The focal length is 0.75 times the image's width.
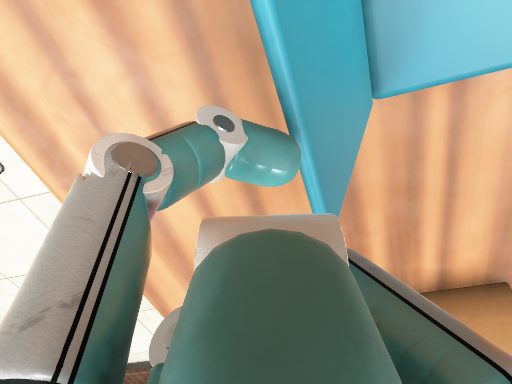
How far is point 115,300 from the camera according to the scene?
61 mm

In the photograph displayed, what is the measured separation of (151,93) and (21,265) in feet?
5.677

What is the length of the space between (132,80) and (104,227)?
0.211m

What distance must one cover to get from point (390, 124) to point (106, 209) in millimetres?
240

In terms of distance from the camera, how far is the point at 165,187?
3.23 inches

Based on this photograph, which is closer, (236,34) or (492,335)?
(236,34)

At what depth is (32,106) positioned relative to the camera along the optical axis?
27.1 centimetres

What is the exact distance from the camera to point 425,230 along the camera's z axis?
345 millimetres

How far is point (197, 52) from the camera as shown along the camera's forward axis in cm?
24.1

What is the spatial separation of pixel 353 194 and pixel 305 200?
0.129 feet

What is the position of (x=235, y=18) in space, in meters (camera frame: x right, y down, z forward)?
(-0.012, -0.101, 0.226)

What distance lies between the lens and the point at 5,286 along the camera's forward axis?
1.783 m

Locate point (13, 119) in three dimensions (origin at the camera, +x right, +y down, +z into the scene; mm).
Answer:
(-173, -52, 279)

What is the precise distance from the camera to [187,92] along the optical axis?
0.852 ft

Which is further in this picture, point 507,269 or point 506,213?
point 507,269

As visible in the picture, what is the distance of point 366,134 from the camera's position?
27.8cm

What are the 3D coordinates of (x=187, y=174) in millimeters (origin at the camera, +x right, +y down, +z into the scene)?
(-16, -4, 93)

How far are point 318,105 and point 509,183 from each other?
0.239 meters

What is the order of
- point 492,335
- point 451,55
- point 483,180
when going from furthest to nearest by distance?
point 492,335
point 483,180
point 451,55

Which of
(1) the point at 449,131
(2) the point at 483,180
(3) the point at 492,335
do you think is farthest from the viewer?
(3) the point at 492,335

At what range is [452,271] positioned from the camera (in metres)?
0.385

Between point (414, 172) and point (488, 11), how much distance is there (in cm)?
12.6

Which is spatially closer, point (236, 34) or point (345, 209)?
point (236, 34)
